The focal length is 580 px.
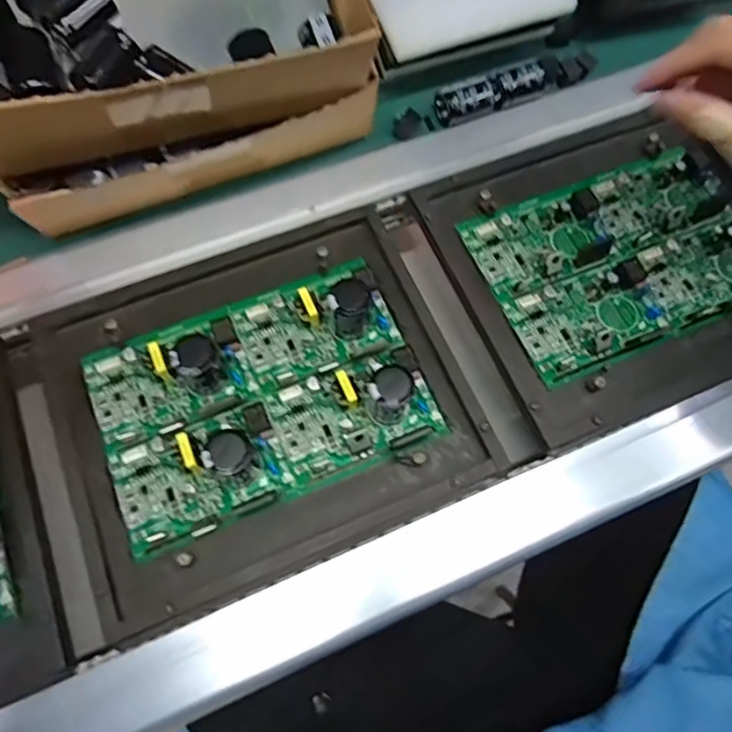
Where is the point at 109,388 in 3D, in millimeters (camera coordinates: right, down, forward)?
(-180, 16, 405)

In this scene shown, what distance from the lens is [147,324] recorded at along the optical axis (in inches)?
16.55

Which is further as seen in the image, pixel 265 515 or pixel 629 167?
pixel 629 167

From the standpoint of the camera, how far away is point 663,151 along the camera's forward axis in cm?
48.9

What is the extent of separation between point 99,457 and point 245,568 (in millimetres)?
124

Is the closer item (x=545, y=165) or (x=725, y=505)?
(x=545, y=165)

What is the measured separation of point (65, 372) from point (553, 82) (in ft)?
1.517

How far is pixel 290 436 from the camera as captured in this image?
0.395 metres

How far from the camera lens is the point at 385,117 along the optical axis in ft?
1.632

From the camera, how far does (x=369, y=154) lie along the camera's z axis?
19.08 inches

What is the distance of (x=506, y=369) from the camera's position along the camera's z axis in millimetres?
410

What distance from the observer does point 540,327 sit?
0.431 meters

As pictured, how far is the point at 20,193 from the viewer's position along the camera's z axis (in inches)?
15.35

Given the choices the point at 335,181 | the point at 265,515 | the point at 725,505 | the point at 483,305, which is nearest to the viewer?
the point at 265,515

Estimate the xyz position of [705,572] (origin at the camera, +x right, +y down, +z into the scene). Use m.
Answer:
(0.308, 0.187, 0.522)

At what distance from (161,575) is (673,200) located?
0.479m

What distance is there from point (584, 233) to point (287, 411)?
0.275 metres

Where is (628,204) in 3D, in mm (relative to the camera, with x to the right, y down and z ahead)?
(217, -133, 476)

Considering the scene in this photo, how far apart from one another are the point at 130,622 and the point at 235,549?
72 millimetres

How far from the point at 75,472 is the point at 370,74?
1.121 ft

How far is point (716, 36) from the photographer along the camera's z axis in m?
0.319

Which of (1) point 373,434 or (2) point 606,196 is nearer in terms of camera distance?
(1) point 373,434

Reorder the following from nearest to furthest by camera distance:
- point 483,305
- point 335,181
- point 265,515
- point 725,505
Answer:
1. point 265,515
2. point 483,305
3. point 335,181
4. point 725,505
